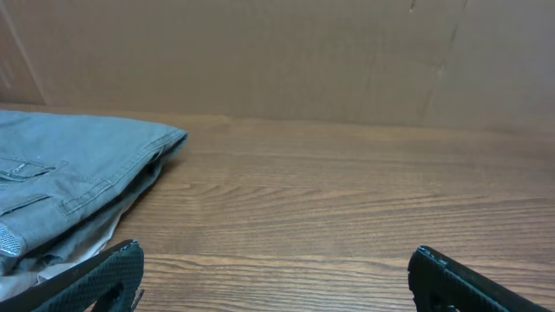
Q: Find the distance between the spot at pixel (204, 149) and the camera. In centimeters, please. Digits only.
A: 48.0
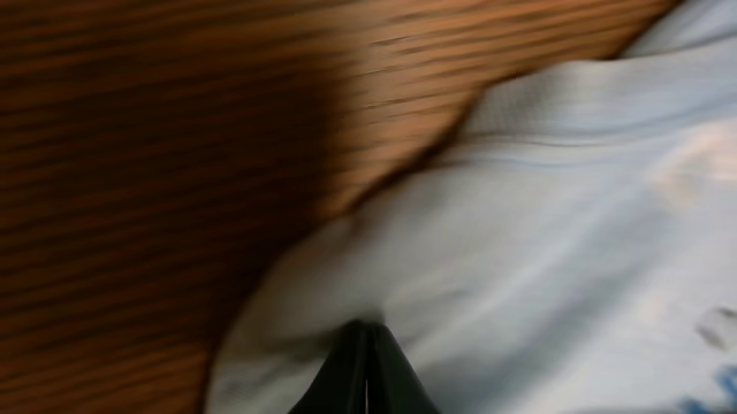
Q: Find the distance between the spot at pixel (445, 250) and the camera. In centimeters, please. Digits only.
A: 9.3
